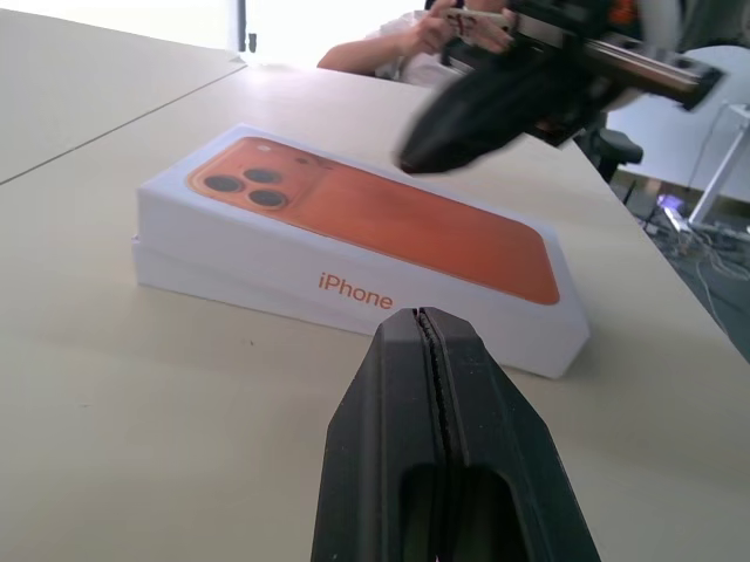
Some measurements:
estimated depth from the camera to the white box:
18.8 cm.
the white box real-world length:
18.1 cm.
